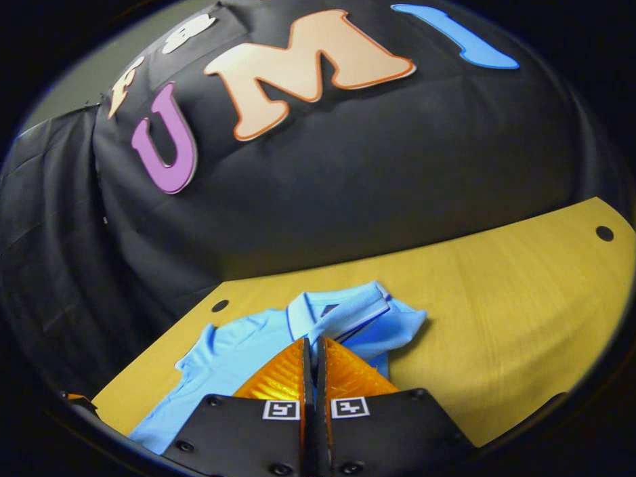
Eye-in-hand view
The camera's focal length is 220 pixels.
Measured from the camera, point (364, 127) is 30.6 centimeters away.
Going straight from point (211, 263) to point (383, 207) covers 48.6 centimeters.
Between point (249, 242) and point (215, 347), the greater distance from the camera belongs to point (249, 242).
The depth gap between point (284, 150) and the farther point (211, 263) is 20.6 centimeters.
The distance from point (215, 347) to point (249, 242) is 28.0 centimeters.
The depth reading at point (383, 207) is 37.0 centimeters.
